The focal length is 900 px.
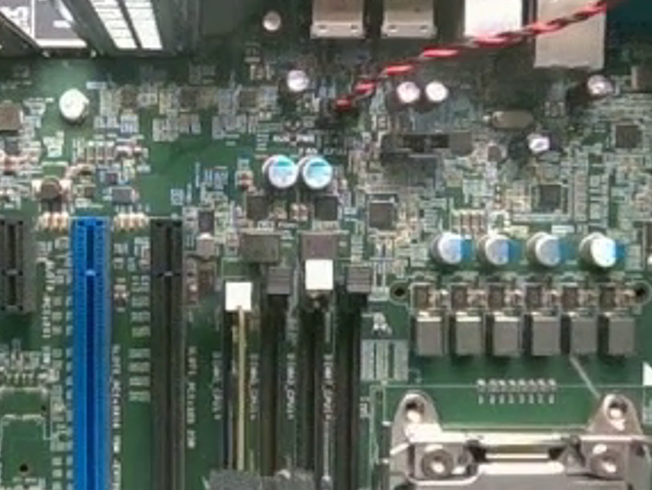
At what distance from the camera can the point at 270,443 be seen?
0.250 m

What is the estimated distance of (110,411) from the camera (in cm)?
24.4

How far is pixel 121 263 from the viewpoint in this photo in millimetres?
242

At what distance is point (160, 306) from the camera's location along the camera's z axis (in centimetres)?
23.7

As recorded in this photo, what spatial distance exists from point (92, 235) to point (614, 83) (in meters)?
0.149

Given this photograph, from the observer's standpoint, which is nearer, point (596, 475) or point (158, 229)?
point (158, 229)

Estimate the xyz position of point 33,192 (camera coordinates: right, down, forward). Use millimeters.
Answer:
(-80, -14, 237)

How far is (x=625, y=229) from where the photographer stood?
26.1 cm

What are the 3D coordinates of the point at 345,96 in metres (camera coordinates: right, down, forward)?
(0.005, -0.038, 0.229)

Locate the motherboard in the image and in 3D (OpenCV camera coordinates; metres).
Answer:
(158, 338), at (-0.045, 0.025, 0.239)

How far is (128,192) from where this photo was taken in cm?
24.0

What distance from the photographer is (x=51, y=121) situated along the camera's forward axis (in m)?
0.237

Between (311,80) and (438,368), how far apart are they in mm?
87

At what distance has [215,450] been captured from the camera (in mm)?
249

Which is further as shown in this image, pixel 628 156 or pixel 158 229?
pixel 628 156

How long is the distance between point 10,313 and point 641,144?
0.180 meters

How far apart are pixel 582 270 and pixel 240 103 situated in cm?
10.5
